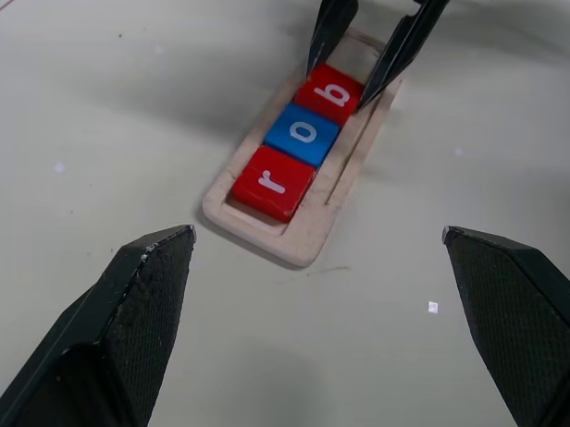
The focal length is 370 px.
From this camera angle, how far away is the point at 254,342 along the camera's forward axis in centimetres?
13.8

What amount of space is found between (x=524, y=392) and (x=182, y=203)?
5.25 inches

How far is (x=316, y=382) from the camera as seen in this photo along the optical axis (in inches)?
5.30

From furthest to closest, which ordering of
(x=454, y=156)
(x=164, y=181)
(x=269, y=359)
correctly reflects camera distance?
(x=454, y=156) → (x=164, y=181) → (x=269, y=359)

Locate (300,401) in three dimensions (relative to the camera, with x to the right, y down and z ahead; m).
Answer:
(0.005, 0.068, 0.130)

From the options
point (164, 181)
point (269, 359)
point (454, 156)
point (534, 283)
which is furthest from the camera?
point (454, 156)

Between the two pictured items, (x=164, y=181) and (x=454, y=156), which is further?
(x=454, y=156)

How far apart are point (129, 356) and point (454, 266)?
8.1cm

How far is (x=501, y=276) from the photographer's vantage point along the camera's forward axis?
0.07 meters

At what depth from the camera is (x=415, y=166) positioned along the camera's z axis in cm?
18.9

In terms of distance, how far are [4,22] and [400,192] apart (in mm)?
227

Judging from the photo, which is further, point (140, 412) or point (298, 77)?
point (298, 77)

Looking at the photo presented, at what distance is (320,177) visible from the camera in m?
0.17

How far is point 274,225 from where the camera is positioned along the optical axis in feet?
0.53

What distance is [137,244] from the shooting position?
77 millimetres

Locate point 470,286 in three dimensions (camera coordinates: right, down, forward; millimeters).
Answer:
(45, 18, 88)

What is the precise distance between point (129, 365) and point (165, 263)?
0.91 inches

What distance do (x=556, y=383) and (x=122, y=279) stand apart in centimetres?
7.8

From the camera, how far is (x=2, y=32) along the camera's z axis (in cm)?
18.9

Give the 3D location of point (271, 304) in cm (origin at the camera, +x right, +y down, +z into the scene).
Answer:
(-0.5, 3.7, 14.8)

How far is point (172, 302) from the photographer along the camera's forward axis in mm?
85

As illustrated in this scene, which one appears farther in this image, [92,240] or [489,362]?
[92,240]

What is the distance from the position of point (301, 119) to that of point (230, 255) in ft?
0.26
